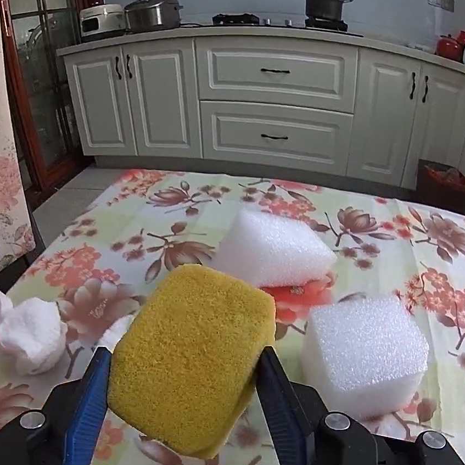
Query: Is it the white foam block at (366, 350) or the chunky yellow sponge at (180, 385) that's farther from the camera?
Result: white foam block
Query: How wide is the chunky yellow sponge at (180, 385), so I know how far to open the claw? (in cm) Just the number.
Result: 4.9
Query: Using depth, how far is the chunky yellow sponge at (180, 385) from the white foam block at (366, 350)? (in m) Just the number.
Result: 0.114
